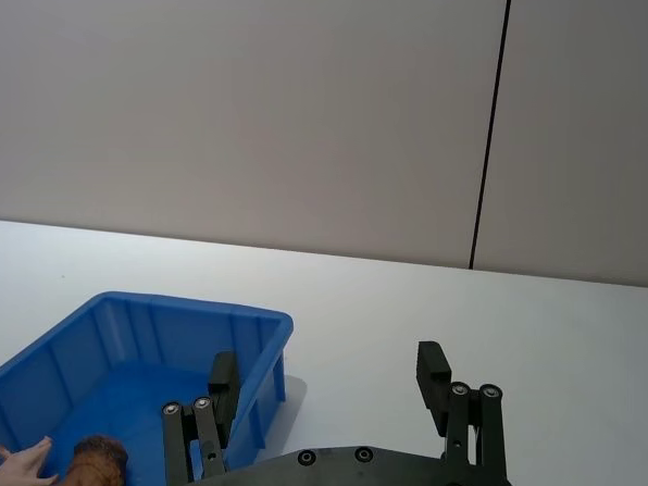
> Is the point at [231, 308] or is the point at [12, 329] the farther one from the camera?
The more distant is the point at [12, 329].
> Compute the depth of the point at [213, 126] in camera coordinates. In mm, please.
535 mm from the camera.
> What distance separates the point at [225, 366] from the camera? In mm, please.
Close to 154 mm.
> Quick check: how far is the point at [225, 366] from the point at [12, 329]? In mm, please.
Around 406 mm, point to point.
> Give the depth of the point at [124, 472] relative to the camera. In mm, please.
That's 261 mm.
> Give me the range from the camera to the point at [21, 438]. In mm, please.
It's roughly 281 mm from the lens.
